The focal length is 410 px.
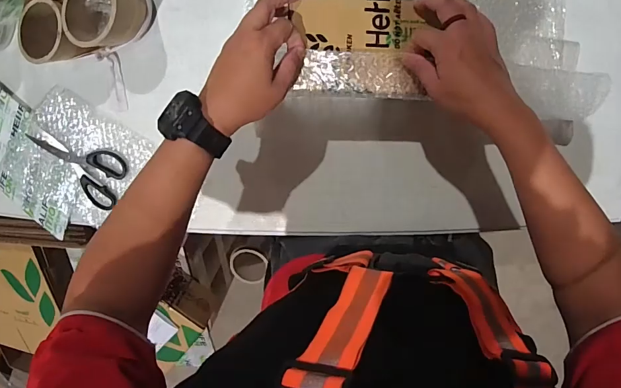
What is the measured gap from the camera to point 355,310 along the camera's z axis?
31.1 cm

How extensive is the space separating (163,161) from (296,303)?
0.188 m

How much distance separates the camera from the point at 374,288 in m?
0.337

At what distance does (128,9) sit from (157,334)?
0.634 meters

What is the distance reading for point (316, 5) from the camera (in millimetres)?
378

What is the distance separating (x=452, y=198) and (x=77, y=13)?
56.6 cm

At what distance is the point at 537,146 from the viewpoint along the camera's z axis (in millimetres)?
308

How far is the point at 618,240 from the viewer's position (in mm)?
278

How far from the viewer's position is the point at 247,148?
54.8 cm

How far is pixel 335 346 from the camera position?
0.900ft

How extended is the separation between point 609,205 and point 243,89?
59.5cm

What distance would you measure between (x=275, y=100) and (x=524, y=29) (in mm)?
357

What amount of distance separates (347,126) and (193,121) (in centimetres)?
24.4

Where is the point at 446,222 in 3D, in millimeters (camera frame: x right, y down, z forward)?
(195, 43, 565)

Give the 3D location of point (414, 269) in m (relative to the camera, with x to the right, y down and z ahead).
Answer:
(0.096, 0.073, 0.370)

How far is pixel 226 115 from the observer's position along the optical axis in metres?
0.352

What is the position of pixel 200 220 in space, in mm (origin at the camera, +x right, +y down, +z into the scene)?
(-164, 40, 587)

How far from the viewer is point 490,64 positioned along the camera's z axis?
0.325 metres
